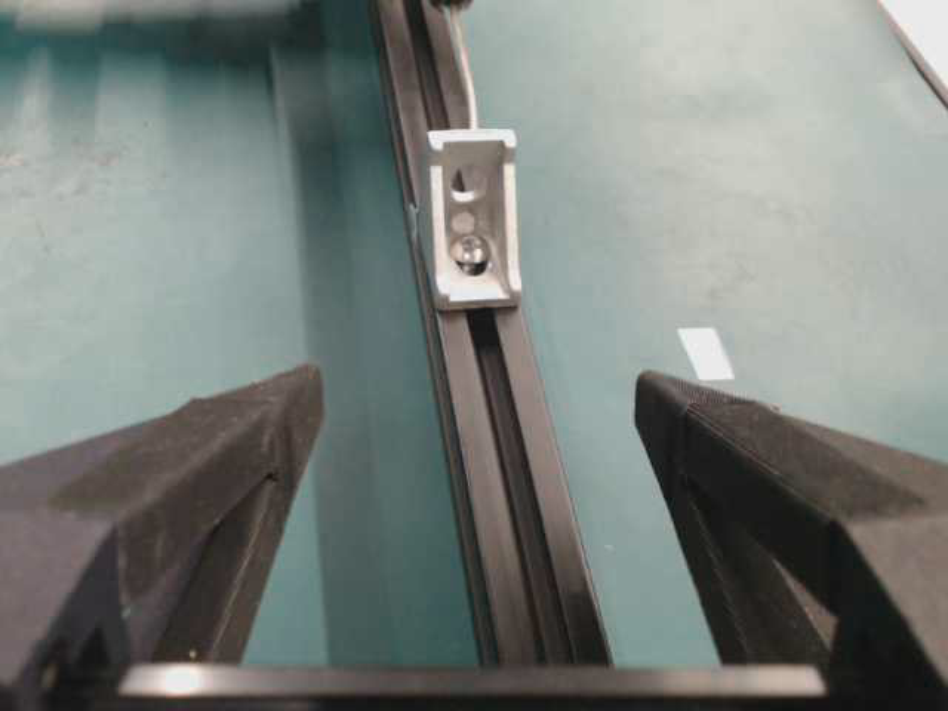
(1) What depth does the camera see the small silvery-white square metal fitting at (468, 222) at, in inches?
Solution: 8.3
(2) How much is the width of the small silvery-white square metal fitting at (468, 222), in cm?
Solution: 2.1
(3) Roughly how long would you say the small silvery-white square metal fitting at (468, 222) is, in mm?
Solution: 37
